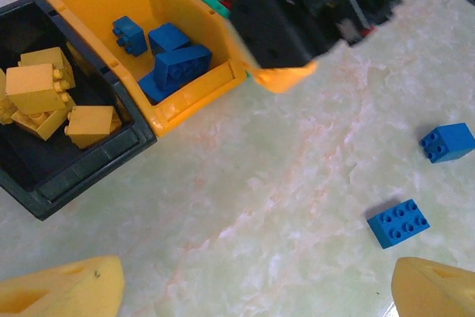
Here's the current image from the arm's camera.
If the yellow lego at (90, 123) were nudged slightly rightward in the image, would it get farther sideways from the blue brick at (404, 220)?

no

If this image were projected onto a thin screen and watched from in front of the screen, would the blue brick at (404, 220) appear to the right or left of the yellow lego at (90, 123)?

right

